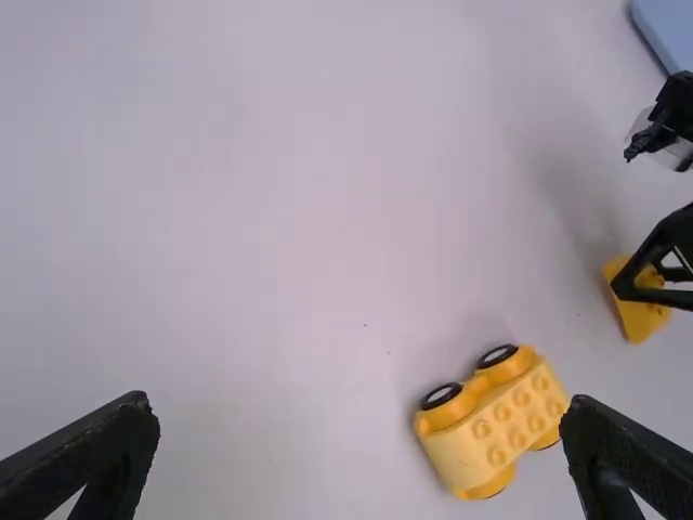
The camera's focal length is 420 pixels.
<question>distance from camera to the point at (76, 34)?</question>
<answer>about 10.5 inches</answer>
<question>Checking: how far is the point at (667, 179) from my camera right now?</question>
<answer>about 15.3 inches</answer>
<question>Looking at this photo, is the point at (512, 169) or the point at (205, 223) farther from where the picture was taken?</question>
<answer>the point at (512, 169)</answer>
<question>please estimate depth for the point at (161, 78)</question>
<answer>about 10.8 inches</answer>
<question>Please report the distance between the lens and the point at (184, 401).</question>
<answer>about 9.0 inches</answer>
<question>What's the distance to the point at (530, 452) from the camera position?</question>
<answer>about 10.9 inches</answer>
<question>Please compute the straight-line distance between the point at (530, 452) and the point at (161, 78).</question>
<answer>about 13.6 inches</answer>
